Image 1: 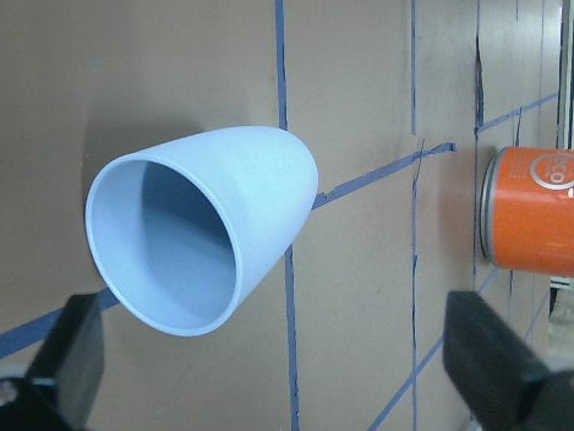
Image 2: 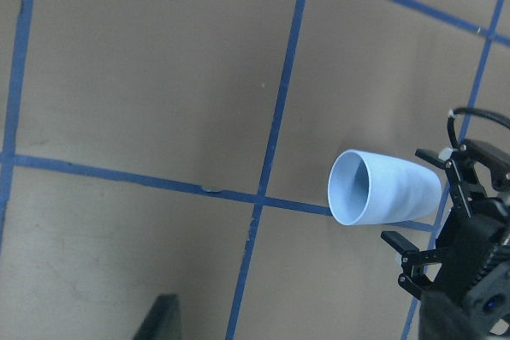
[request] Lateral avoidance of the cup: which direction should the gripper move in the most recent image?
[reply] left
